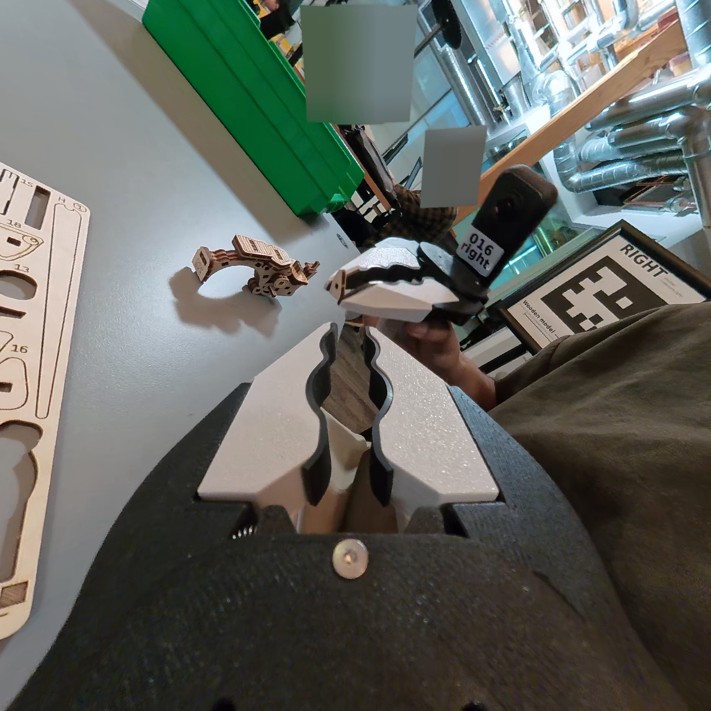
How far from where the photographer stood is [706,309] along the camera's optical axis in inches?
10.19

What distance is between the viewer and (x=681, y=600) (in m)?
0.140

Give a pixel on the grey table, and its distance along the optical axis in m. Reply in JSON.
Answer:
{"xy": [115, 154], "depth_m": 0.188}

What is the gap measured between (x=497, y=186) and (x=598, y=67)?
14.151 feet

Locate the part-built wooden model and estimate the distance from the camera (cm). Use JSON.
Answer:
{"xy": [260, 271], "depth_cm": 20.7}

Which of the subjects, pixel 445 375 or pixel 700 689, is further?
pixel 445 375

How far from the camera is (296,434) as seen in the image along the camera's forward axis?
78 millimetres

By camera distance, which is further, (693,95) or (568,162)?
(568,162)

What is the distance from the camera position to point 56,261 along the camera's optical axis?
120mm

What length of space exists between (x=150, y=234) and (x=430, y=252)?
0.201 m

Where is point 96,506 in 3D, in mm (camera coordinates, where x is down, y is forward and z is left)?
(47, 92, 80)

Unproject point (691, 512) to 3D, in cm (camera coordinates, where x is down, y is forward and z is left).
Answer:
(8.3, 15.9, -17.8)

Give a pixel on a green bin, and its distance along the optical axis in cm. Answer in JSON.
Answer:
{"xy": [250, 104], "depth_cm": 36.6}

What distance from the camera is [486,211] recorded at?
239 mm

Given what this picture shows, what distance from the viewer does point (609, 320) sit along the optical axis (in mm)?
607

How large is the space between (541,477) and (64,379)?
146 mm

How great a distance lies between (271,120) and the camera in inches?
14.56

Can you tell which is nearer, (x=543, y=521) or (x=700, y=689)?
(x=543, y=521)

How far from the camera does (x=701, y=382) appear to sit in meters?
0.208

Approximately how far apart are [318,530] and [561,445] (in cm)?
19.2
